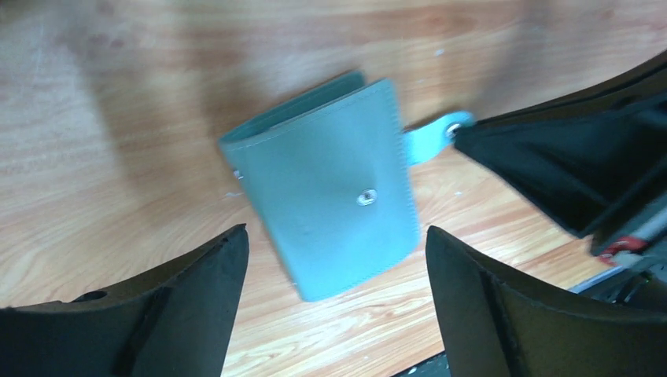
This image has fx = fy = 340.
> The card holder at pixel <315, 156>, left or right of the fingertips, and how much in centimetres?
0.9cm to the left.
> How far ahead of your fingertips is the card holder at pixel <315, 156>, counting only the way the gripper faces in centimetres?
2.7cm.
